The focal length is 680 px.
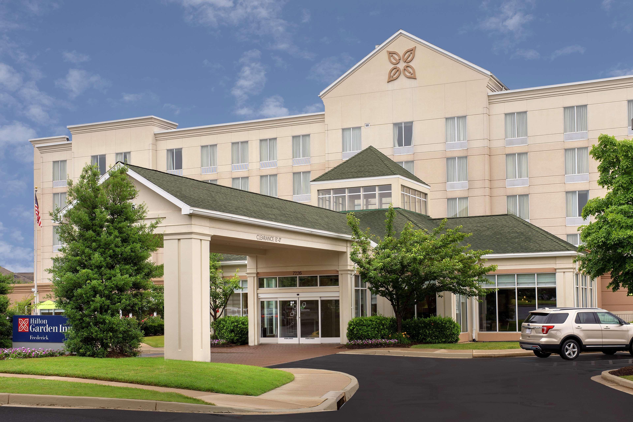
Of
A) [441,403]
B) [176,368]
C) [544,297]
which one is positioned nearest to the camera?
[441,403]

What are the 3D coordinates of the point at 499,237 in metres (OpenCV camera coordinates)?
(9.58, 1.41, 35.81)

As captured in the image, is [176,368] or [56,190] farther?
[56,190]

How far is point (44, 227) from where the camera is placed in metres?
67.2

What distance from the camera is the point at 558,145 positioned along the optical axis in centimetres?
5081

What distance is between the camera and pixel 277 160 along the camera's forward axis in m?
59.8

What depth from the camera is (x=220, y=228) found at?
22.5m

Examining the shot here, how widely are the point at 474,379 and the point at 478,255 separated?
11.9m

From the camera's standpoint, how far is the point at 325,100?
189ft

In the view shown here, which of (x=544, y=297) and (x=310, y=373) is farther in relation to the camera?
(x=544, y=297)

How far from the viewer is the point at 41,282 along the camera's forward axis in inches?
2594

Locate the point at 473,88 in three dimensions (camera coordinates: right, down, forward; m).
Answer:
(12.01, -9.39, 52.38)

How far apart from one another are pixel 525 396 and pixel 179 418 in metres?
7.84

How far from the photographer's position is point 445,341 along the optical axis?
31047 mm

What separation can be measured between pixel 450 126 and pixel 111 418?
4451cm

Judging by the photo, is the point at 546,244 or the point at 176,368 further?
the point at 546,244

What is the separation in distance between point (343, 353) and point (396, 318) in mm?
4569

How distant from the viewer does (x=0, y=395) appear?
1402 cm

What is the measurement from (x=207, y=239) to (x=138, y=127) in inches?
1786

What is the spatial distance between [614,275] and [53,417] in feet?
55.0

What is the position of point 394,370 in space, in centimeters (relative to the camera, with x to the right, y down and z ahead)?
(245, 503, 2156)

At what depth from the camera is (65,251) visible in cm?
2052

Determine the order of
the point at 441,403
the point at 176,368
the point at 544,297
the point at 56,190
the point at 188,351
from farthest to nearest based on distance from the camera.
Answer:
the point at 56,190, the point at 544,297, the point at 188,351, the point at 176,368, the point at 441,403
